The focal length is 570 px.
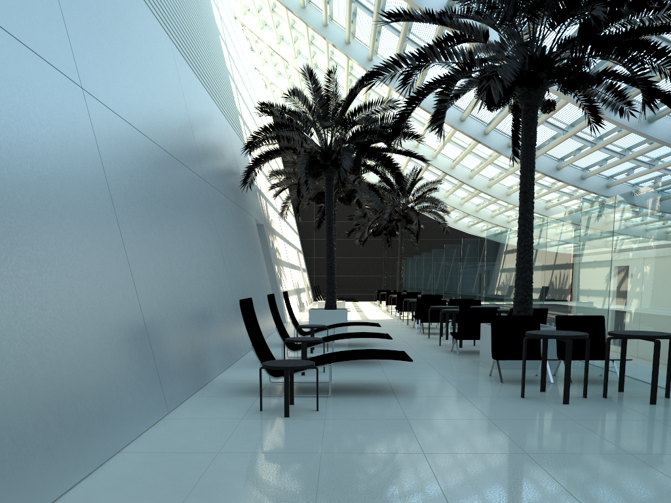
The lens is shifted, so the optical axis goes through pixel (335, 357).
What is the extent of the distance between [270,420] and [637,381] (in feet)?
17.4

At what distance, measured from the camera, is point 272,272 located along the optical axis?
61.8ft

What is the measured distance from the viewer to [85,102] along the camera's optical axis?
5511 millimetres

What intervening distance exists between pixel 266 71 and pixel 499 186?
14.8 metres

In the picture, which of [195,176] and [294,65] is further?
[294,65]

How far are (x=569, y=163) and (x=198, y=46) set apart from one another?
12624 mm

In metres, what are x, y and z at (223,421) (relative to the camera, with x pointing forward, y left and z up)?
(5.60, 1.10, -0.62)

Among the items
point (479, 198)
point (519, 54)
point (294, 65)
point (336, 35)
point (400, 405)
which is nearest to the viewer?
point (400, 405)

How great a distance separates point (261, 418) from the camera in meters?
5.73

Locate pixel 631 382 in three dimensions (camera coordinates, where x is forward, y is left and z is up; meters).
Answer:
(7.81, -4.04, -0.33)

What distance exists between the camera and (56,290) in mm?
4146

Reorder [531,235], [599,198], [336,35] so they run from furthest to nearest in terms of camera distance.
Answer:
[336,35] > [531,235] > [599,198]

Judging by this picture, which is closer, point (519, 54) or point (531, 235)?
point (519, 54)

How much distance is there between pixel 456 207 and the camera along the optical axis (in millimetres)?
32337

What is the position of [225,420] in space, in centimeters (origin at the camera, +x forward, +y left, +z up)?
(563, 108, -62)

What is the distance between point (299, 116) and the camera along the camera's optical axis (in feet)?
48.4

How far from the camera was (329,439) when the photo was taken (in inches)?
196

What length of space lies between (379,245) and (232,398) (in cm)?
3372

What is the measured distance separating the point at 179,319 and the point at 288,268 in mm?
17941

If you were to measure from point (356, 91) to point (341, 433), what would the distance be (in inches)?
454

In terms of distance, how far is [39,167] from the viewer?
431 centimetres

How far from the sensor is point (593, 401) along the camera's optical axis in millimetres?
6564
